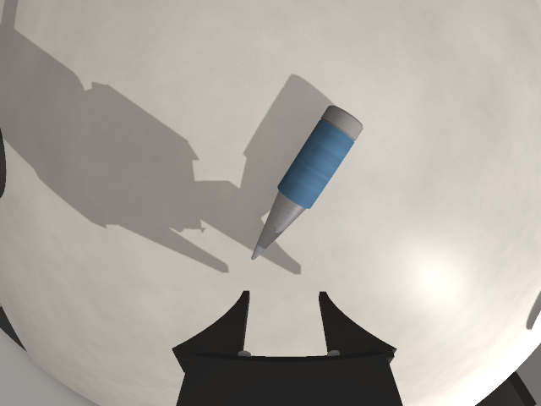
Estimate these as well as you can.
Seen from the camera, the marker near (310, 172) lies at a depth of one hundred millimetres.
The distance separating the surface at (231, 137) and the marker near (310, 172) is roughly forty-three millimetres.
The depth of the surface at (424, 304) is one hundred fifty-one millimetres.
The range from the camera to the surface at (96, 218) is one hundred thirty millimetres.
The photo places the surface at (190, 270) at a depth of one hundred forty millimetres.
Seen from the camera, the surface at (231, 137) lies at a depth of one hundred fourteen millimetres.
